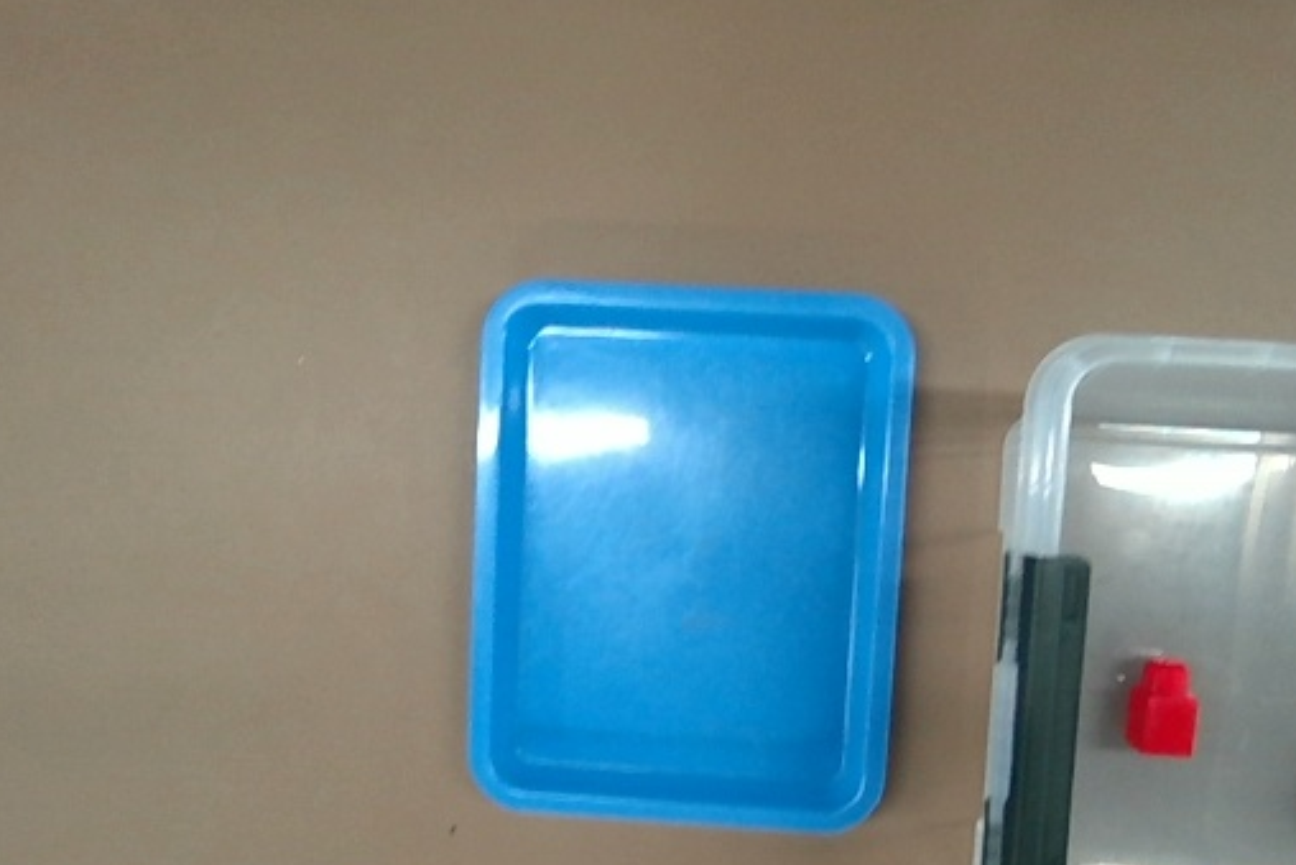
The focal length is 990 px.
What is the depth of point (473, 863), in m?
0.666
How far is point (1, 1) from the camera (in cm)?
62.9
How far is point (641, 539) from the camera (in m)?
0.640
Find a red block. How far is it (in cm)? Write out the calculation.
Pixel: (1156, 708)
Opposite edges: (1163, 659), (1163, 756)
Apparent span = 756 - 659 = 97 px
Real span ≈ 5.9 cm
Depth = focal length × real span / apparent span = 990 × 5.9 / 97 = 60.2 cm
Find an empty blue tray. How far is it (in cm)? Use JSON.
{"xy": [690, 554], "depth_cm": 64.0}
